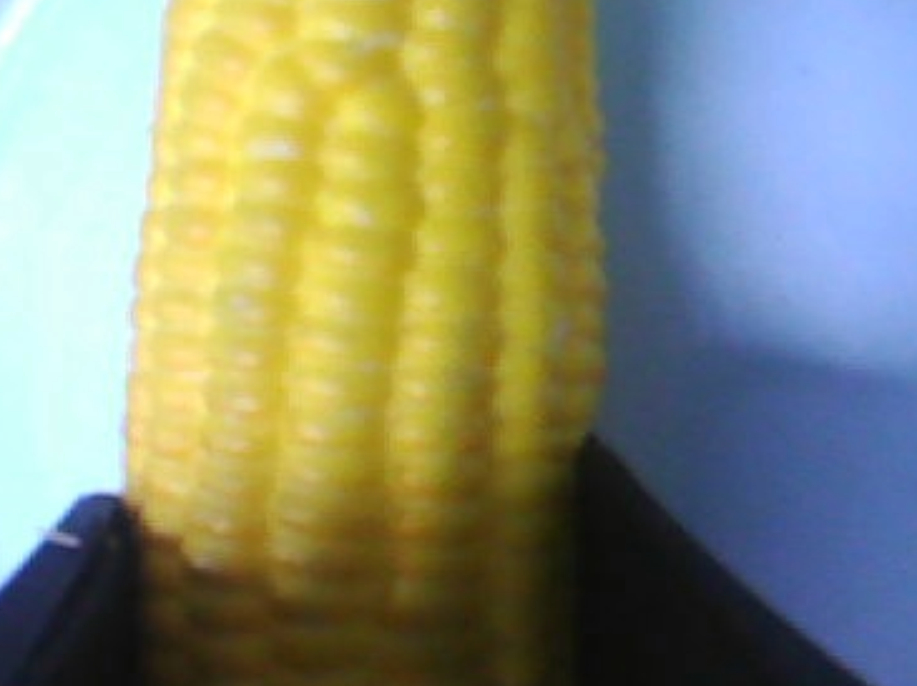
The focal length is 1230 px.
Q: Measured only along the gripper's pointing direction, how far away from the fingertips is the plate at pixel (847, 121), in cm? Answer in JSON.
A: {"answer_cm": 3}
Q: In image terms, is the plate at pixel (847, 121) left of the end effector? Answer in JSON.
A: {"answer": false}
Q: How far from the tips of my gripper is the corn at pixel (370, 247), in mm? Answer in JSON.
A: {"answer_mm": 35}
